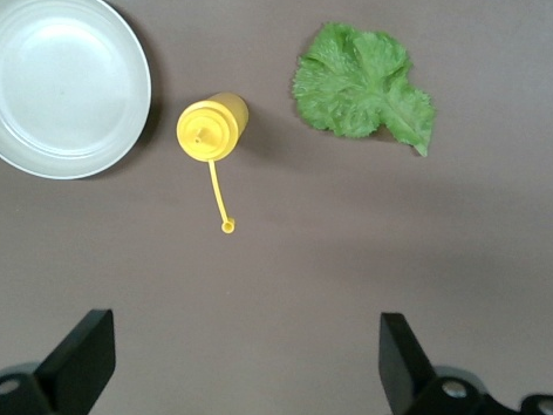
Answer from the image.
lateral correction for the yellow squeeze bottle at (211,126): left
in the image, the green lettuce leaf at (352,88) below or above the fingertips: above
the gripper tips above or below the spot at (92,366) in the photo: above
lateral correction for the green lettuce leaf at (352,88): right
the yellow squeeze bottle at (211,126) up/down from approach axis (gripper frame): up by 6.3 centimetres
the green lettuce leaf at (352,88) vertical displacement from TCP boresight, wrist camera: up by 9.5 centimetres
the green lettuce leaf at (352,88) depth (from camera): 46.7 centimetres
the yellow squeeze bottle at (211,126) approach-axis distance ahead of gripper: 18.2 centimetres
